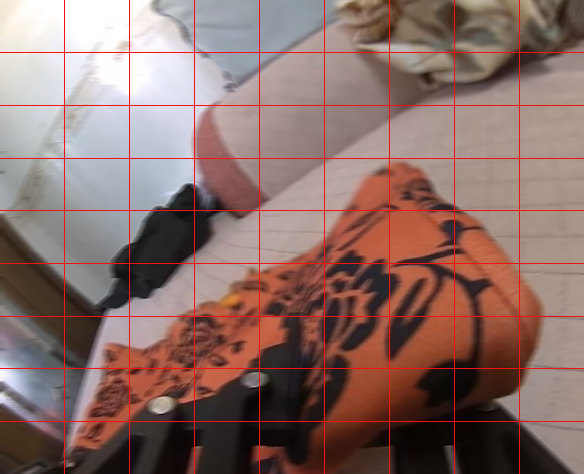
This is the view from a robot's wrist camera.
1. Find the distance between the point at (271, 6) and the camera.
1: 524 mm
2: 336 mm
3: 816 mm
1
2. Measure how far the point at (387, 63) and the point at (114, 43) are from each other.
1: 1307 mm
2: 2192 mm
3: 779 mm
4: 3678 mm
3
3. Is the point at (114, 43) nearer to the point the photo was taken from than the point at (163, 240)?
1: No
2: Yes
1
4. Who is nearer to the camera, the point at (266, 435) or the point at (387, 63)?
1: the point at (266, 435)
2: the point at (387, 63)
1
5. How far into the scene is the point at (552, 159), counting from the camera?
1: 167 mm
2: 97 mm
1
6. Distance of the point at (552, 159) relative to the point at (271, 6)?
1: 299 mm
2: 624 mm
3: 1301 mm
2
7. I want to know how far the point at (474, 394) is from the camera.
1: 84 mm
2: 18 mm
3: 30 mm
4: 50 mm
4
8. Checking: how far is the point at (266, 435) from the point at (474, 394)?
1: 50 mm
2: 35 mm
1
